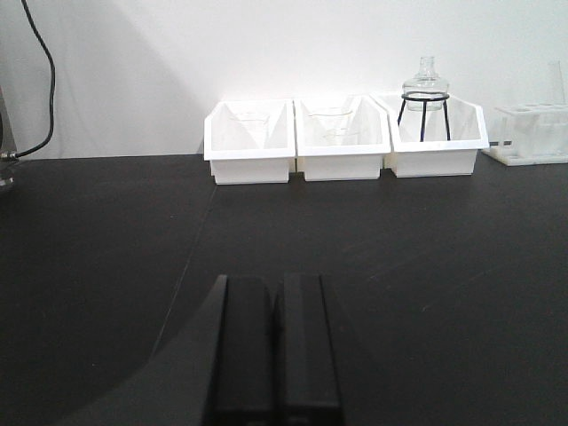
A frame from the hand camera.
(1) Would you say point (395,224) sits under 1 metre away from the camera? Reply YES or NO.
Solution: YES
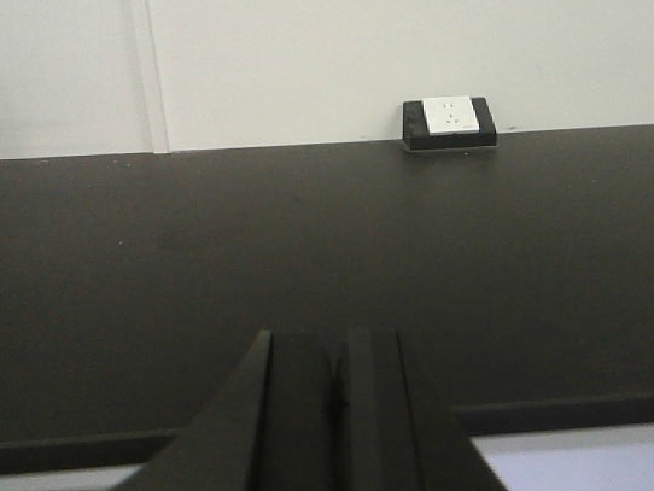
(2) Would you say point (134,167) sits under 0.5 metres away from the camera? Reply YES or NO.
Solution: NO
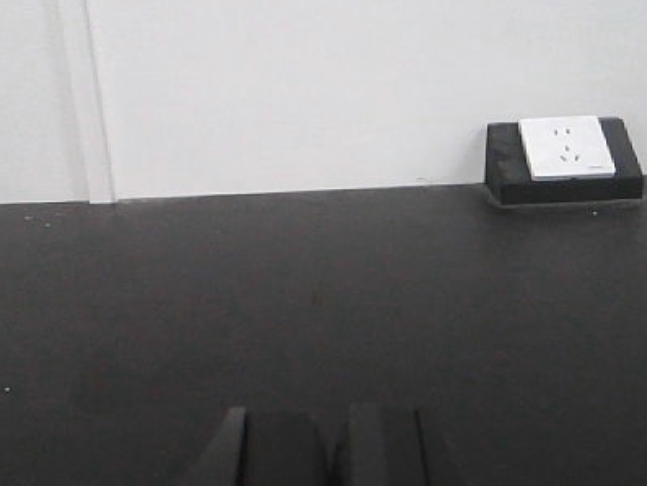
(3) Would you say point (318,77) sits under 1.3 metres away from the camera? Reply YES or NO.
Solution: YES
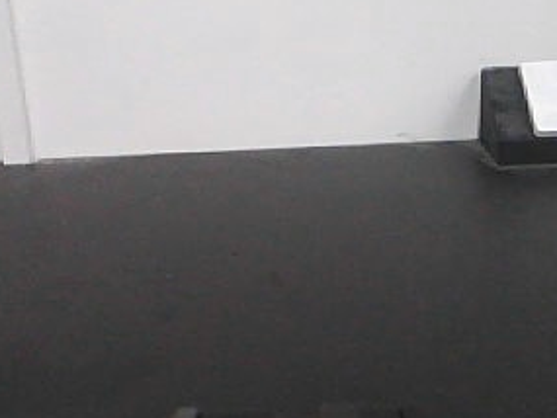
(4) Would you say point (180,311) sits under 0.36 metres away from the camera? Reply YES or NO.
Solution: NO
